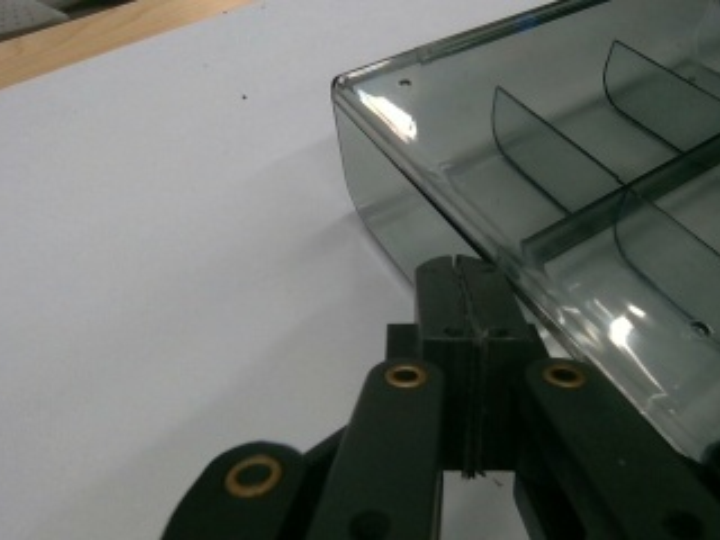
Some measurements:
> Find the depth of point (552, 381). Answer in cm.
About 6.7 cm
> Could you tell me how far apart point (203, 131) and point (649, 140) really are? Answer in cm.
About 17.9 cm
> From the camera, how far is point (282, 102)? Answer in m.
About 0.213 m
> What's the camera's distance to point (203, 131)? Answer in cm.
About 20.4 cm
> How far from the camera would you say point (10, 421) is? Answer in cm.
About 13.4 cm
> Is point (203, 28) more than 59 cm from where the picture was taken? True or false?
False
